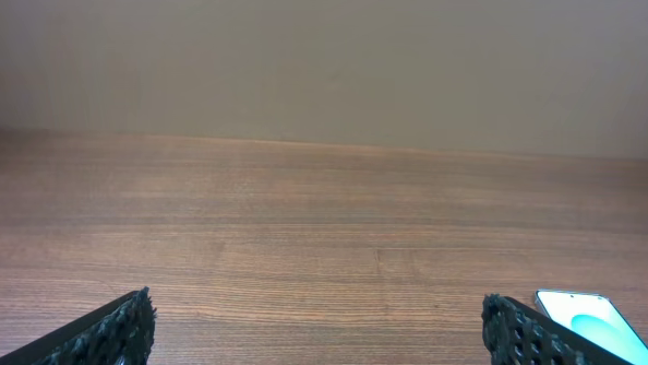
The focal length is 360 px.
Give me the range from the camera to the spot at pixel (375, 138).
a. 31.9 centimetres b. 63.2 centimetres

b. 63.2 centimetres

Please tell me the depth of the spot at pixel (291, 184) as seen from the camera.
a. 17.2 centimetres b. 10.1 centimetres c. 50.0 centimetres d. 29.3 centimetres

c. 50.0 centimetres

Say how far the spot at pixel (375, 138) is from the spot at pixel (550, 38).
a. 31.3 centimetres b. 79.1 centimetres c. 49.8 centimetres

a. 31.3 centimetres

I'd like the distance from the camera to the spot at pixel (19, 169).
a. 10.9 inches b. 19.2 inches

b. 19.2 inches

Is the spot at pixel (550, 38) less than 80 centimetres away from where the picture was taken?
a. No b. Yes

b. Yes

